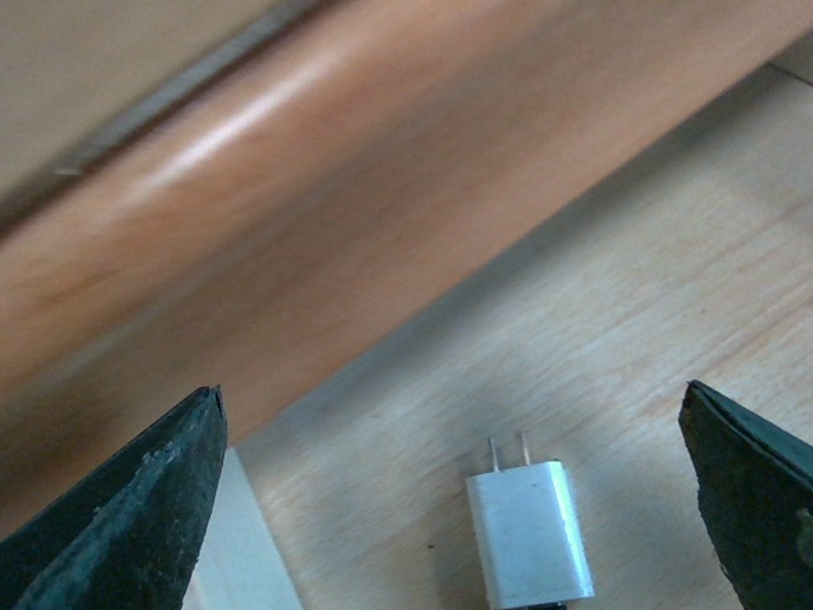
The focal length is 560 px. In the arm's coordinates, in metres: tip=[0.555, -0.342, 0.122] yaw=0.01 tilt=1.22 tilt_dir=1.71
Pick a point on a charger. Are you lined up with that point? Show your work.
Charger: at (529, 536)
Spot straight below the gripper: (531, 576)
Offset right in the picture ≈ 0.001 m
Offset up in the picture ≈ 0.013 m
Picture right, in the arm's axes = (cos(yaw), sin(yaw)) = (cos(0.01), sin(0.01)) = (1.000, 0.010)
Picture up, in the arm's axes = (-sin(yaw), cos(yaw)) = (-0.010, 1.000)
Move = offset right × picture right + offset up × picture up = 0.001 × (1.000, 0.010) + 0.013 × (-0.010, 1.000) = (0.001, 0.013) m
Goal = tip + move = (0.555, -0.342) + (0.001, 0.013) = (0.556, -0.329) m
Distance to move = √(0.001² + 0.013²) = 0.013 m
Lined up (within 0.02 m)? 0.013 < 0.02, so yes
